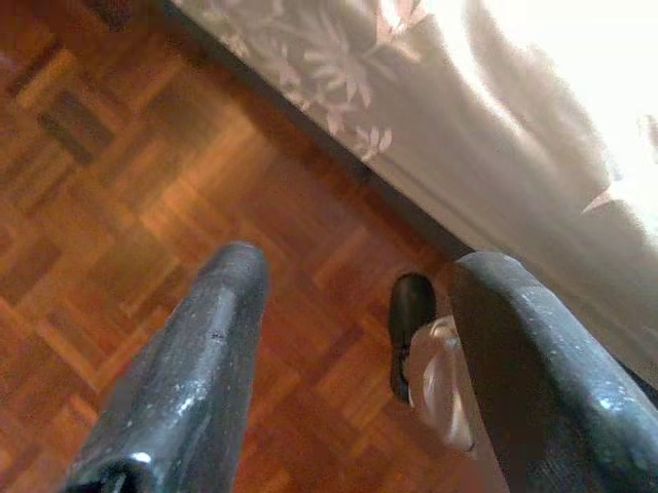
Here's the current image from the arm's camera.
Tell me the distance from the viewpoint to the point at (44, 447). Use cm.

69.9

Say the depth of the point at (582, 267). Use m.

0.331

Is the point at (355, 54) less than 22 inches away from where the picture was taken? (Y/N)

Y

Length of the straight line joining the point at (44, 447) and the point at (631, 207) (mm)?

882

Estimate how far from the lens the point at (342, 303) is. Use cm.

69.9

